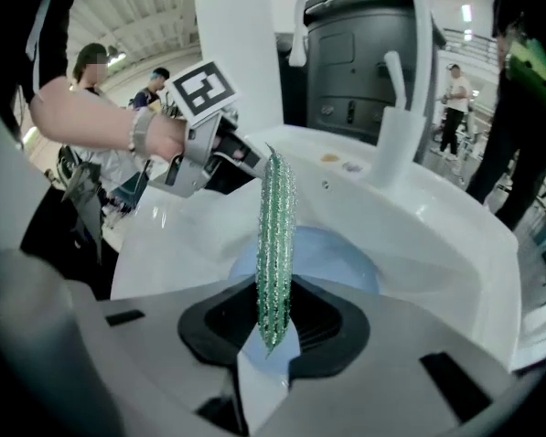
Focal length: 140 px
### Would you say the plate at (337, 253) lies more than 10 centimetres from where the camera is?
yes

### need distance the scrubber at (276, 226) to the plate at (337, 253)
22.4 centimetres

### From where the camera sits, does the scrubber at (276, 226) lie nearer than pixel (367, 257)?
yes

### Calculate the distance from pixel (208, 103) to pixel (261, 90).
46.2 centimetres

### With pixel (281, 261) as zero, what's the depth of pixel (265, 83)?
29.4 centimetres

### Pixel (331, 203) farther than pixel (208, 103) by?
16.1 centimetres

### Pixel (224, 107) is less than 4.7 centimetres from camera, true?
no

